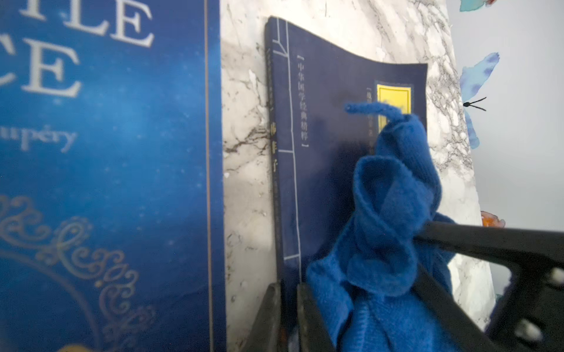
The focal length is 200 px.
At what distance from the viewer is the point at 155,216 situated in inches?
2.69

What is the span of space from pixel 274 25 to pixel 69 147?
0.100 metres

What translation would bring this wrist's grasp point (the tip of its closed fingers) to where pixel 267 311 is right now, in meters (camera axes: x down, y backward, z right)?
(-0.003, 0.020, -0.006)

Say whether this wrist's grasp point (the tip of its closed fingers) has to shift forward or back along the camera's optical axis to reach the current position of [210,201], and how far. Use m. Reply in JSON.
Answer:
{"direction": "back", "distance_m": 0.018}

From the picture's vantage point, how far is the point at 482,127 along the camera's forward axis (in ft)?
1.061

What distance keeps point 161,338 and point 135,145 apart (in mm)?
61

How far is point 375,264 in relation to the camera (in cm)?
9.0

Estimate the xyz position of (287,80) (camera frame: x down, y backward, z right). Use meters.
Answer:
(-0.048, -0.104, 0.002)

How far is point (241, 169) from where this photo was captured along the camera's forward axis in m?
0.094

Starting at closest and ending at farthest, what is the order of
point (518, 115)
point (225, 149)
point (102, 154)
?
point (102, 154)
point (225, 149)
point (518, 115)

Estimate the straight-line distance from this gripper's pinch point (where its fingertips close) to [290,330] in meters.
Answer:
0.015

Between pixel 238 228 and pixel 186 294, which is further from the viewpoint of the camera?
pixel 238 228

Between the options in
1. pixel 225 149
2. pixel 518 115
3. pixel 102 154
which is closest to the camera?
pixel 102 154

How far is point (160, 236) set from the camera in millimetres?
68

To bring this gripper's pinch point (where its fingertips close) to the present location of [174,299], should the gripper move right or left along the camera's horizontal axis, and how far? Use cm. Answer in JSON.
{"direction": "left", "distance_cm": 3.7}

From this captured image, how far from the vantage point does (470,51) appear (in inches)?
12.59

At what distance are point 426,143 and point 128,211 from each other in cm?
13.4

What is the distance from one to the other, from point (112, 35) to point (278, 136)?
68mm

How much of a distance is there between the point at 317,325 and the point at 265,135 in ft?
0.259

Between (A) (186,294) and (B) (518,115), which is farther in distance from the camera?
(B) (518,115)

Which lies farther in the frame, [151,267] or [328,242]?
[328,242]

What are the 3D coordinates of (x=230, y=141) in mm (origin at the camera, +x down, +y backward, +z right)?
(-16, -92, -25)

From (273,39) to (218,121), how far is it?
5.4 centimetres

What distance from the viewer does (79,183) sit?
2.41 inches

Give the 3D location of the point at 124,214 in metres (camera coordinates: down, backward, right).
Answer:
(0.011, -0.064, -0.052)

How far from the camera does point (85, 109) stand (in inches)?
2.46

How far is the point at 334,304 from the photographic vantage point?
82 mm
